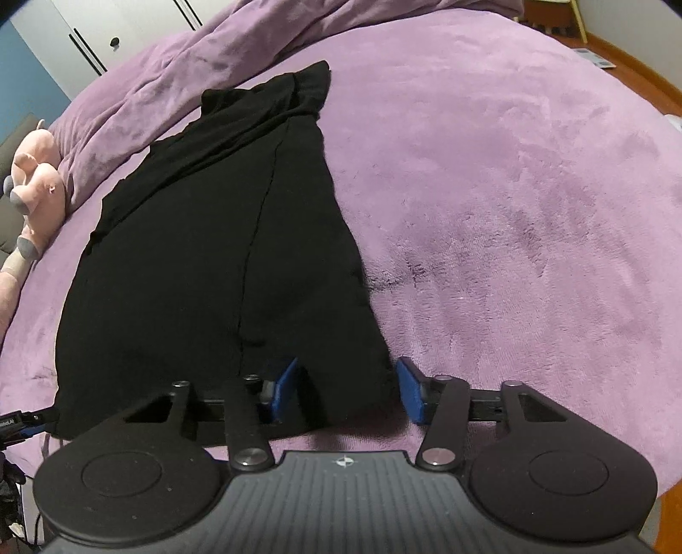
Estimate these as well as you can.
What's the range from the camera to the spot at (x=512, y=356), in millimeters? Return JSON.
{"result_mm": 127}
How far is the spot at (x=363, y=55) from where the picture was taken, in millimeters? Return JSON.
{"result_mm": 367}
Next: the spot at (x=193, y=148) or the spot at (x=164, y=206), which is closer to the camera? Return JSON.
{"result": "spot at (x=164, y=206)"}
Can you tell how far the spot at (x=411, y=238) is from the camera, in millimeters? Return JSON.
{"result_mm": 174}
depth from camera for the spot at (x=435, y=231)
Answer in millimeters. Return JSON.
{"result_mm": 170}
